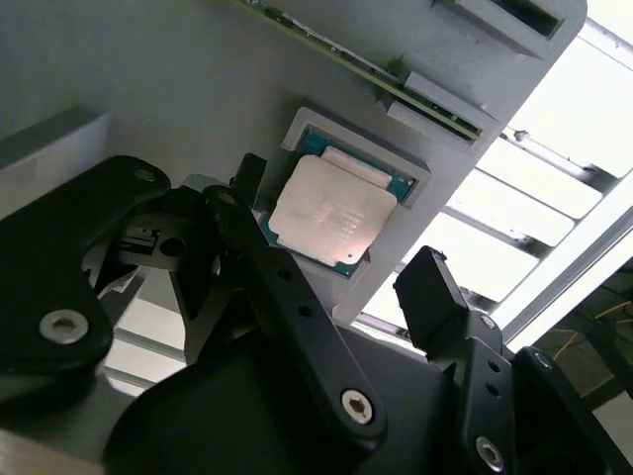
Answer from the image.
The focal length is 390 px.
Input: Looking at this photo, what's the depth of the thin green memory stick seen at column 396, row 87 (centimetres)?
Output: 12.3 centimetres.
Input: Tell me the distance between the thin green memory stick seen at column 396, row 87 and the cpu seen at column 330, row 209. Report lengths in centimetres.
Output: 5.4 centimetres.
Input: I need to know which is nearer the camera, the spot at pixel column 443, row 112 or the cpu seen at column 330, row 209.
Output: The spot at pixel column 443, row 112.
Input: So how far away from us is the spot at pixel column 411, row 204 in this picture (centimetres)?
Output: 15.8 centimetres.
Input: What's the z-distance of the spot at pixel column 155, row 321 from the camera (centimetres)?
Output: 22.6 centimetres.
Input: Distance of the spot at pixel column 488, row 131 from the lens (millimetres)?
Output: 151 millimetres.
